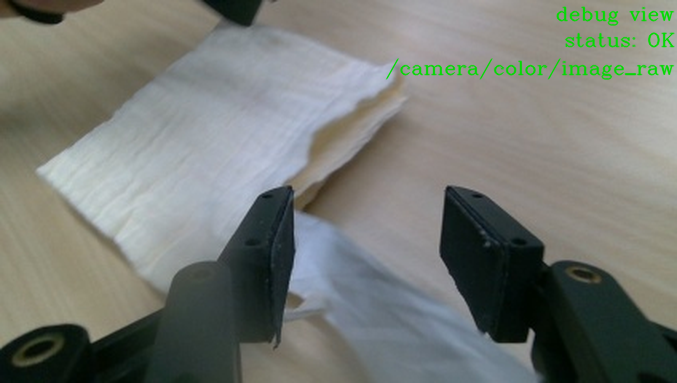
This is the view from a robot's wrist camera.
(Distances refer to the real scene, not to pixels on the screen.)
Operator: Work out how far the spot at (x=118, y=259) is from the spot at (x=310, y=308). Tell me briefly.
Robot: My estimate is 3.9 in.
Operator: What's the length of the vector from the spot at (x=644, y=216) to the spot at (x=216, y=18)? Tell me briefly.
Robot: It comes to 11.7 in.
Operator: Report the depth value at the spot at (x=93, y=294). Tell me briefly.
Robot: Around 6.2 in.
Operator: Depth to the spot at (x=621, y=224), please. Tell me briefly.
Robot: Its depth is about 5.4 in.
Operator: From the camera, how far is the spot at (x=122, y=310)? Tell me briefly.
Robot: The camera is 5.9 in from the spot at (x=122, y=310).
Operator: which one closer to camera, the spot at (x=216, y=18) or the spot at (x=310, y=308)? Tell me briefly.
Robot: The spot at (x=310, y=308), by the look of it.
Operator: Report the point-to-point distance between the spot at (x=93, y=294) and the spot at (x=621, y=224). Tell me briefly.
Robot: ~9.0 in
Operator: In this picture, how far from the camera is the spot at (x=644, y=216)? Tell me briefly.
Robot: 5.4 in, roughly.
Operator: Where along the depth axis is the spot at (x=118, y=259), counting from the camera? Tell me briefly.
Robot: I'd estimate 6.5 in.
